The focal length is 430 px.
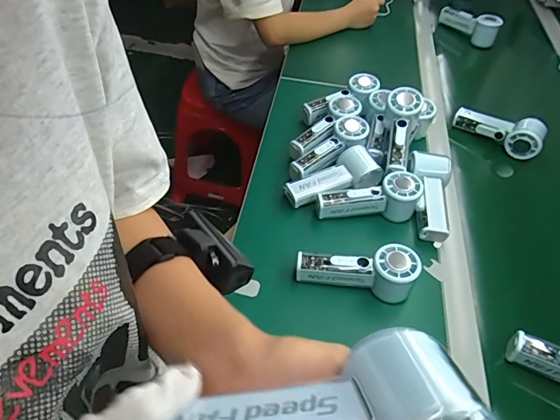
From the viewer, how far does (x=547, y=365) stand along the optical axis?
51.5 centimetres

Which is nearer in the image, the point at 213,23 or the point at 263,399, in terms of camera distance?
the point at 263,399

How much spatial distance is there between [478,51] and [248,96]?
57.3 cm

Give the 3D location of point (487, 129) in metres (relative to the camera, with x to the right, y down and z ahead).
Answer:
(0.386, -0.150, 0.821)

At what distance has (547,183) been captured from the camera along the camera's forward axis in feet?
3.66

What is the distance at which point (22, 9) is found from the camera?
0.18 meters

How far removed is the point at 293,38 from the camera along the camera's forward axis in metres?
1.12

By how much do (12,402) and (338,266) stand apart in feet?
1.42

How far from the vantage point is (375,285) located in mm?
566

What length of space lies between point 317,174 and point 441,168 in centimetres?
19.3

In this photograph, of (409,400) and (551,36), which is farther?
(551,36)

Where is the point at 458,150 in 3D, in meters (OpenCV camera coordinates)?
(0.366, -0.122, 0.901)

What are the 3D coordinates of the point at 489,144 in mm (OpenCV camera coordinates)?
(394, -125, 831)

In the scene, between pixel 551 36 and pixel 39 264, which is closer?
pixel 39 264

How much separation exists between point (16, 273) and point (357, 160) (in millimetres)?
576

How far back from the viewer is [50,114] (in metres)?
0.19

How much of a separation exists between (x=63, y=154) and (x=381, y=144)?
60.2 centimetres

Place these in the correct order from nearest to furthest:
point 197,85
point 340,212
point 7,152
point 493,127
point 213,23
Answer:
point 7,152, point 340,212, point 493,127, point 213,23, point 197,85

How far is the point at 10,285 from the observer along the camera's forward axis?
17.2cm

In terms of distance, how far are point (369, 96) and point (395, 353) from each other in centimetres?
64.5

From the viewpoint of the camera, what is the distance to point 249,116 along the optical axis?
1.17 m

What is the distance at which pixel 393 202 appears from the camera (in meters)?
0.65

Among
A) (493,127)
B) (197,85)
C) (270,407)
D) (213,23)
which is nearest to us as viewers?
(270,407)
